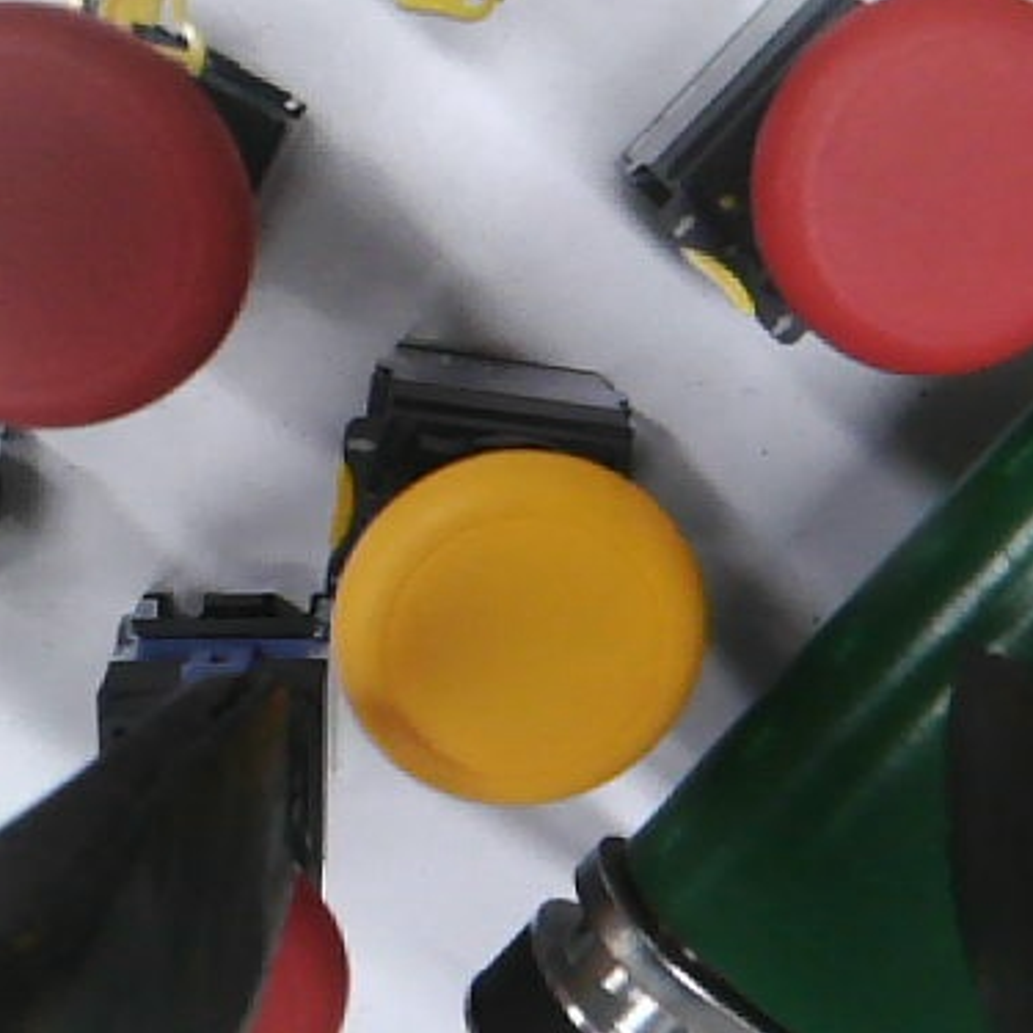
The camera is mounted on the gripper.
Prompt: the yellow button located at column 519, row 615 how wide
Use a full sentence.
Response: Side to side, the width of the yellow button located at column 519, row 615 is about 0.038 metres.

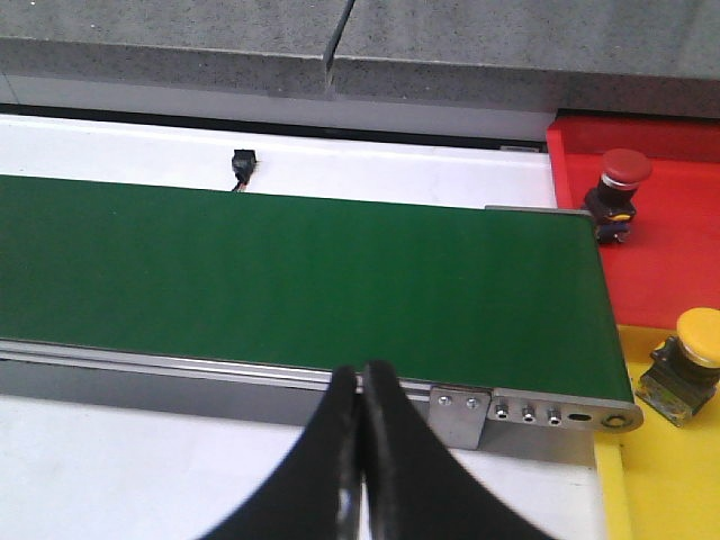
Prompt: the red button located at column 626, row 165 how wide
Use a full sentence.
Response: Side to side, the width of the red button located at column 626, row 165 is about 0.034 metres.

